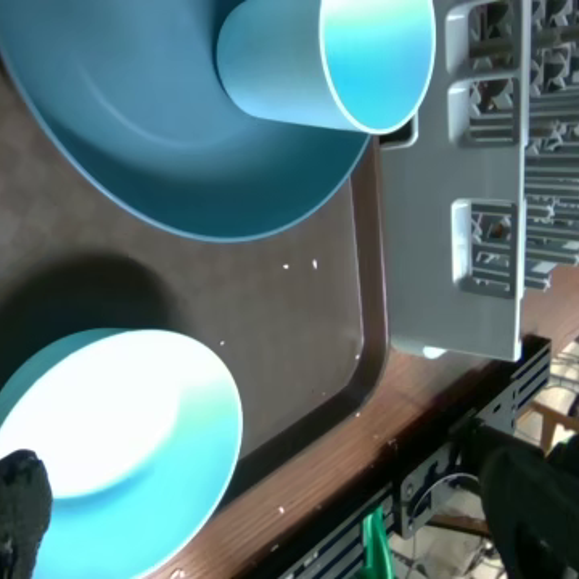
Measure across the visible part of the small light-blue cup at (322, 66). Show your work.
Actual size ≈ 10.0 cm
Edge pixels: (217, 66), (431, 66)
Apparent size = 431 - 217 = 214 px
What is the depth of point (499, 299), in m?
0.332
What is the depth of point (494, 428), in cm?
47.7
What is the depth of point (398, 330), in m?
0.403
